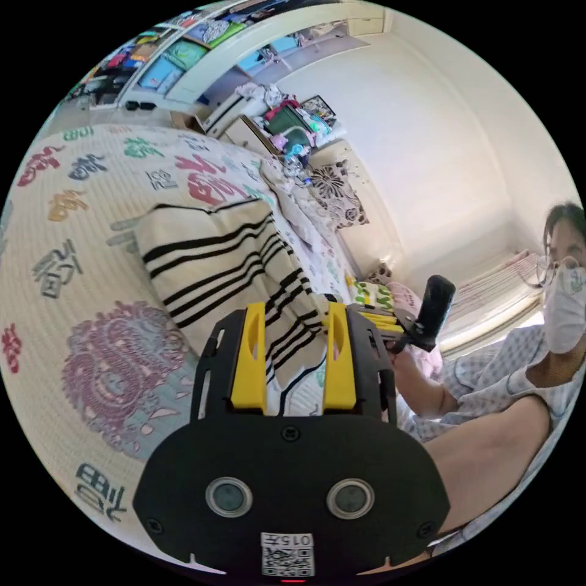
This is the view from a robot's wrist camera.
distance from the surface at [312, 215] to the surface at [314, 173] (cm): 50
measured distance the surface at [235, 171] to the surface at [240, 391] (cm): 63
the surface at [312, 215] depth estimate (cm): 97
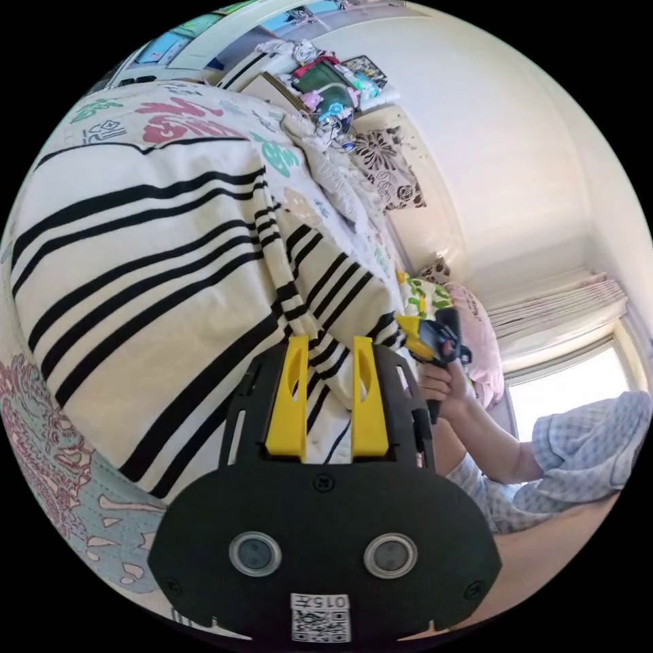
distance from the surface at [420, 257] to the surface at [450, 265] (cm): 33
measured distance the surface at [420, 226] to the surface at [422, 179] (cm): 38
the surface at [439, 196] depth estimate (cm): 112
